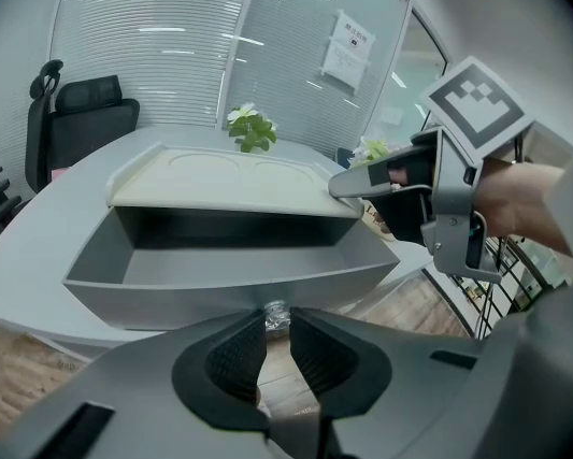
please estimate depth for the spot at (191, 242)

150 millimeters

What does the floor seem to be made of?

The floor seems to be made of wood or wood-look planks.

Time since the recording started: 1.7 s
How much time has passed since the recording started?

1.7 s

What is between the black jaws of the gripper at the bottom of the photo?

A clear, shiny knob

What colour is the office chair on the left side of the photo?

The office chair is black.

